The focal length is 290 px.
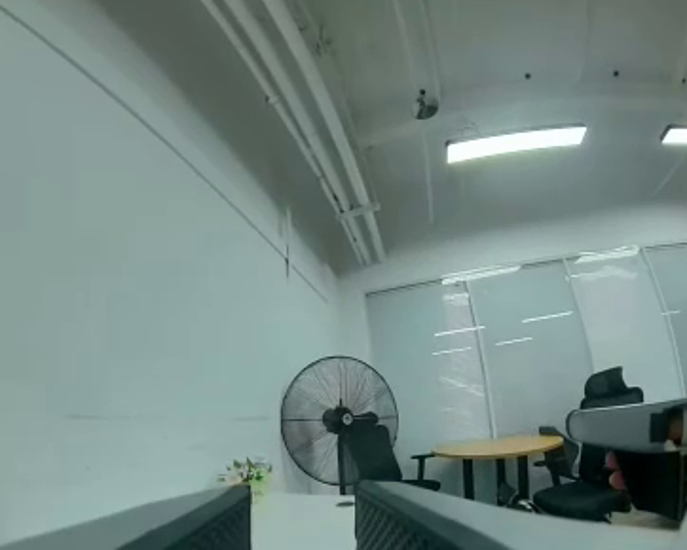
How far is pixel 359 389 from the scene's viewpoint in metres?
1.70

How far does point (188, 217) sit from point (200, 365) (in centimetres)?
62.3

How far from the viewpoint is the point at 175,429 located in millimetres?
729

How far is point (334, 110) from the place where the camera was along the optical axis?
68.36 inches

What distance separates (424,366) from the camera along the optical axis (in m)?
2.66

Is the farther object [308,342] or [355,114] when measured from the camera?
[355,114]

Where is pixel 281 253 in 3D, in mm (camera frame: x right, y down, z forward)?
(-417, -158, 1967)

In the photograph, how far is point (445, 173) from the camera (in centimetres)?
332.1

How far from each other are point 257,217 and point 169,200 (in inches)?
28.35

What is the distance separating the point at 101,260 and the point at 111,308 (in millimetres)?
145

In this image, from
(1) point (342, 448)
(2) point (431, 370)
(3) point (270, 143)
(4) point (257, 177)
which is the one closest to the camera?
(1) point (342, 448)

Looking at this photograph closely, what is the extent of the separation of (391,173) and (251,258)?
92.93 inches

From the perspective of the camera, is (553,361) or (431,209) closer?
(553,361)

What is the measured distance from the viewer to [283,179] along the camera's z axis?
7.835 feet

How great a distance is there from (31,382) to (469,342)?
2996mm

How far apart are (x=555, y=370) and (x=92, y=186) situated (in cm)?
335.3

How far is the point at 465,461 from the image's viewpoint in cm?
174.1

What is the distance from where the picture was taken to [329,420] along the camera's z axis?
1.53 meters

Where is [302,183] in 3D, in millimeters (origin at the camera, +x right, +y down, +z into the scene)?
(-393, -942, 2936)

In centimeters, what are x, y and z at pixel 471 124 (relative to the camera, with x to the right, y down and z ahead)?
(124.6, -149.1, 272.0)

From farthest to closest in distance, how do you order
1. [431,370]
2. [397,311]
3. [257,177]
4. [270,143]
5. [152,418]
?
[397,311]
[431,370]
[270,143]
[257,177]
[152,418]

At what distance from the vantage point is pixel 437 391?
8.239 ft

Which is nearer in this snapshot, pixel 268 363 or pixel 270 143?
pixel 268 363
